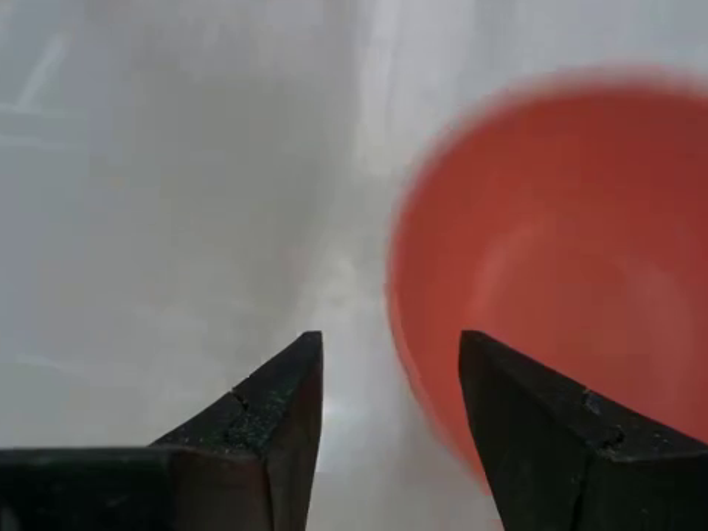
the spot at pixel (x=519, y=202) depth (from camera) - 21.3 centimetres
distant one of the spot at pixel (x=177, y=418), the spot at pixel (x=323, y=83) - the spot at pixel (x=323, y=83)
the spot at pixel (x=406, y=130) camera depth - 25.9 centimetres
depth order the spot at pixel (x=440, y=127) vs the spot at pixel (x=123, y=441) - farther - the spot at pixel (x=440, y=127)
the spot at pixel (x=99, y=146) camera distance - 28.3 centimetres
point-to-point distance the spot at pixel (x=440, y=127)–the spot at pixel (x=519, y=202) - 6.9 centimetres
